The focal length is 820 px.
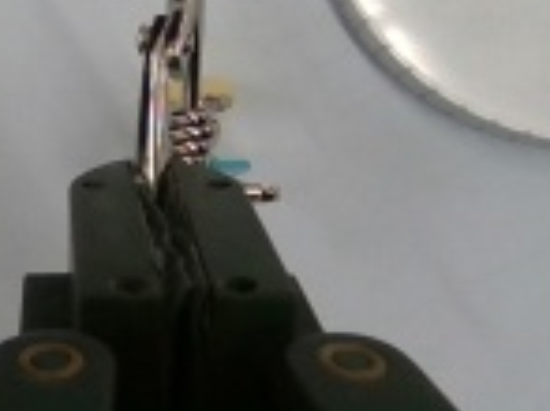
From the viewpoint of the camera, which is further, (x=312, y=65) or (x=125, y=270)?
(x=312, y=65)

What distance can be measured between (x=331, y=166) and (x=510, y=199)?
0.06 meters

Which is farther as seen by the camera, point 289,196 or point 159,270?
point 289,196

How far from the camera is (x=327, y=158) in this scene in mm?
281

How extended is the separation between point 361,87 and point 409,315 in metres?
0.08

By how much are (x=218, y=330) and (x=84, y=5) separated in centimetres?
21.8

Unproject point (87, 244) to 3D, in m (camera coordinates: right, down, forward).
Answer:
(-0.021, 0.005, 0.091)

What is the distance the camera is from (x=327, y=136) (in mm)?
281

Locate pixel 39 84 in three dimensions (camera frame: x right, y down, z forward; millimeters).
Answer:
(-82, -43, 275)

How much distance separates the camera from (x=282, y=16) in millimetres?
279

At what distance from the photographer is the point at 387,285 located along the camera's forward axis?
0.28 metres

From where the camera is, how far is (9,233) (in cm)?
27.6

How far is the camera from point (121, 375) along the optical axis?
8.2cm

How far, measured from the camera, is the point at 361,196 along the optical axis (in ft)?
0.93

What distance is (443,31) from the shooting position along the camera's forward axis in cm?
26.9

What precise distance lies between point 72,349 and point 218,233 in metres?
0.03
